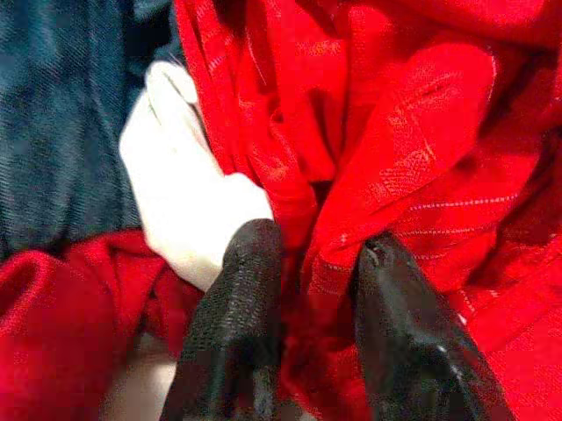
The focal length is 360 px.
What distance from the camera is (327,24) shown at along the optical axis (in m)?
0.086

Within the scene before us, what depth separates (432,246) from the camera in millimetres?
99

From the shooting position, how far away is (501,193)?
3.58 inches

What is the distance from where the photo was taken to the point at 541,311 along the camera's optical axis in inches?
4.10

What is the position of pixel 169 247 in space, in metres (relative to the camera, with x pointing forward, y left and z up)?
(0.113, 0.036, -0.011)

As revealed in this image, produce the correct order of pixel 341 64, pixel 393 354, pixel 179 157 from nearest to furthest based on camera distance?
1. pixel 393 354
2. pixel 341 64
3. pixel 179 157

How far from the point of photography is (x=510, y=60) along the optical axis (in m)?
0.076

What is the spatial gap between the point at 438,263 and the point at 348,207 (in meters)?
0.041

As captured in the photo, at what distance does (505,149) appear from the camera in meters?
0.089

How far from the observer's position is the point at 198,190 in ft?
0.362

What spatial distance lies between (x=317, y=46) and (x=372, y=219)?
0.044 m

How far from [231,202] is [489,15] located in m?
0.075

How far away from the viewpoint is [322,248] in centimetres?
7.9

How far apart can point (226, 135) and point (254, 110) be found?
0.49 inches

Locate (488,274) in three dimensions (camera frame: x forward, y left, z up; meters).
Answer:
(0.109, -0.063, -0.019)

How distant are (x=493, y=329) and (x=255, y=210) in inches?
3.10

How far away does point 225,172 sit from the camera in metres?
0.114

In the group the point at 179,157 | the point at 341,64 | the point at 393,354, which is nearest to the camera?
the point at 393,354

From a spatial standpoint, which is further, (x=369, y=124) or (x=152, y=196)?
(x=152, y=196)

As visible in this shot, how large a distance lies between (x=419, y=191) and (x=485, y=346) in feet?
0.176

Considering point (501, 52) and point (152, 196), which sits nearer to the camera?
point (501, 52)

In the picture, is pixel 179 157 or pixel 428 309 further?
pixel 179 157

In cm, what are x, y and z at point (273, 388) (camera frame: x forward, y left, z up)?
(6.5, 0.2, -3.2)
